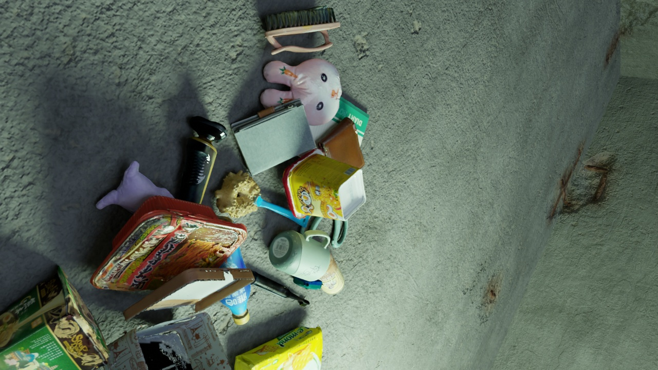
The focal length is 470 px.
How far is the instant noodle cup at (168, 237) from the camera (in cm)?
69.3
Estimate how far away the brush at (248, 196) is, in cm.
87.8
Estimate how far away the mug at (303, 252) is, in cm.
94.3
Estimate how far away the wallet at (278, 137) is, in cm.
82.8
